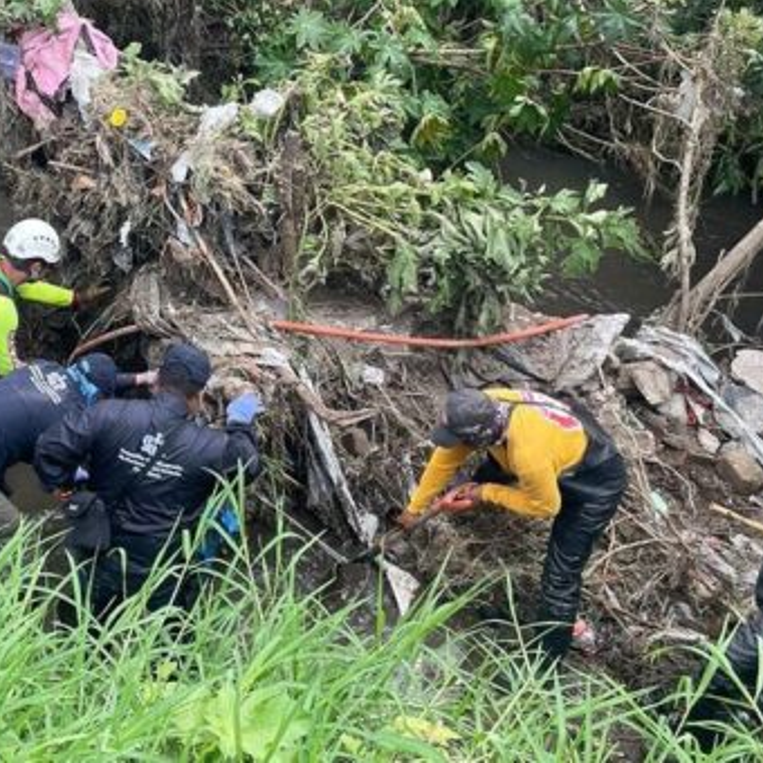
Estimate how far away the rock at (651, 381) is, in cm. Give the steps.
Edges: (624, 363), (663, 405)
Physical size: about 32.5 cm
Size in the image = sqrt((663 - 624)^2 + (405 - 363)^2) = 57 px
Focal length: about 1200 px
Distance = focal length * physical size / size in the image = 1200 * 32.5 / 57 = 684.2 cm
